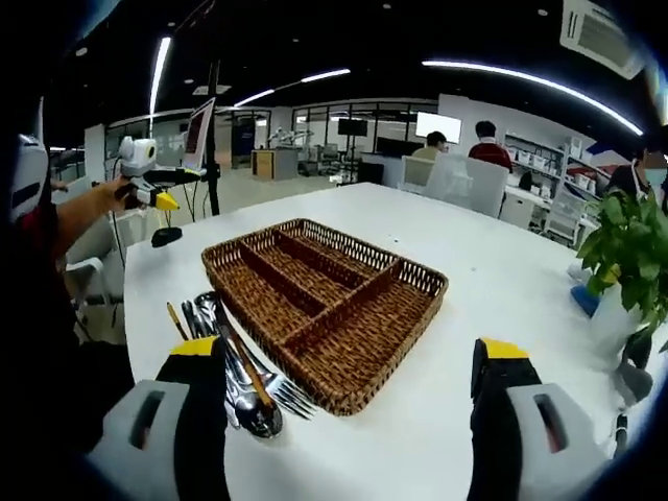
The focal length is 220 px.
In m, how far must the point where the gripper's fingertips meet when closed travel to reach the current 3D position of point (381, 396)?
0.13

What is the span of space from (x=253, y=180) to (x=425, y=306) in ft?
17.97

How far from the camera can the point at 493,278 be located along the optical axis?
40.4cm

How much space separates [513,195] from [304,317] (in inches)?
106.73

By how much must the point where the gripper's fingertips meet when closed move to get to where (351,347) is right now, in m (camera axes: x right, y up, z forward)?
(-0.006, -0.071, 0.121)

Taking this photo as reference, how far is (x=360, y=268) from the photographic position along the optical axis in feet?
1.34

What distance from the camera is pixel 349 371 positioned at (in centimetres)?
21.7

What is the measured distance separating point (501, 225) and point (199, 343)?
99.1 centimetres

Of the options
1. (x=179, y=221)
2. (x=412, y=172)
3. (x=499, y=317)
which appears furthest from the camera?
(x=179, y=221)

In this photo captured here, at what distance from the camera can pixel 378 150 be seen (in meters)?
4.98

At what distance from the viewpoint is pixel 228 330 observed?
0.816 feet

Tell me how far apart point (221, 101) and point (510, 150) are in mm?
7838

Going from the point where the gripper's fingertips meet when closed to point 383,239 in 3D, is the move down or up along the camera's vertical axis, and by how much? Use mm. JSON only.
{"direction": "up", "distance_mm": 66}

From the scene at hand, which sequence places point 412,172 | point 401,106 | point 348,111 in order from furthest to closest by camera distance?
point 348,111, point 401,106, point 412,172

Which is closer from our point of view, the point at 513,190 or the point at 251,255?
the point at 251,255

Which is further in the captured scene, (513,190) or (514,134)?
(514,134)

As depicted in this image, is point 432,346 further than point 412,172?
No

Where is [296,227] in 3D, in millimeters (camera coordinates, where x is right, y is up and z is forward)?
(-114, 38, 495)

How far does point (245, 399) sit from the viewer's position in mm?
163

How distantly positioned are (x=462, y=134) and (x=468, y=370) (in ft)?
17.56

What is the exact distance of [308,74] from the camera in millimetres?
3916

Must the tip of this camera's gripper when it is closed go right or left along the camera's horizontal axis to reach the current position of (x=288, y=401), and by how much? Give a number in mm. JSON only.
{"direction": "left", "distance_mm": 71}

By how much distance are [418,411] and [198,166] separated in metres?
0.79

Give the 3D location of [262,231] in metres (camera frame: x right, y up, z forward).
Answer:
(-0.173, 0.026, 0.429)

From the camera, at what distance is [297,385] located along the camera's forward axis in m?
0.19

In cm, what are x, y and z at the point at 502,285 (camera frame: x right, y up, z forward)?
(33.3, -8.9, 38.0)

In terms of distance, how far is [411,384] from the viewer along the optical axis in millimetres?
205
